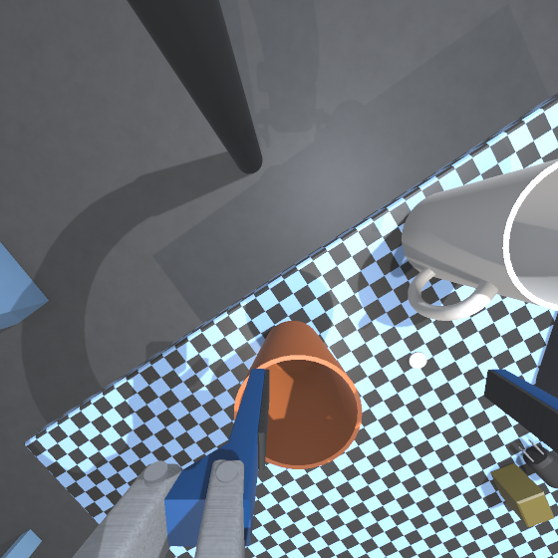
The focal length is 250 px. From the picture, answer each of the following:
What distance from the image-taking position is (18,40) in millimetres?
789

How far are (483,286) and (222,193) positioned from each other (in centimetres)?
83.1

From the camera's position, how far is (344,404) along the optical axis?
7.16 inches

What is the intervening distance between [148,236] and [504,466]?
3.318ft

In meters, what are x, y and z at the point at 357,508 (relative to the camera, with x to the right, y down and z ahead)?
(0.093, 0.272, 0.292)

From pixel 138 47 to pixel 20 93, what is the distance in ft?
1.392

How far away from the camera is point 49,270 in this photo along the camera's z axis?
36.07 inches

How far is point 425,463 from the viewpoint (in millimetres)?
280

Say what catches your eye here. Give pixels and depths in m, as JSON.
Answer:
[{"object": "cup", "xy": [305, 399], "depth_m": 0.222}, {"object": "mug", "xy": [479, 241], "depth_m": 0.143}, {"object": "charger", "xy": [542, 463], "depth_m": 0.257}, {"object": "block", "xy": [522, 495], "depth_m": 0.250}, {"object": "coin", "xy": [418, 360], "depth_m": 0.257}]

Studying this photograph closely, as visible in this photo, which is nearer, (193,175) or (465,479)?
(465,479)

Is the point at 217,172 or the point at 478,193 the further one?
the point at 217,172

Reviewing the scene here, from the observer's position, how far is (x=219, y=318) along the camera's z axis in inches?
10.06

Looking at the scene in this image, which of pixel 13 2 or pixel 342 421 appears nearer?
pixel 342 421

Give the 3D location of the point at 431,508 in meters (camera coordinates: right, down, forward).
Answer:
(0.180, 0.270, 0.290)

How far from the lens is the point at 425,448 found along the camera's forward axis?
0.908 ft

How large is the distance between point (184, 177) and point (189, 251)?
0.253 meters

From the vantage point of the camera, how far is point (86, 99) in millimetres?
814

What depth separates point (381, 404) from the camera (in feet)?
0.880
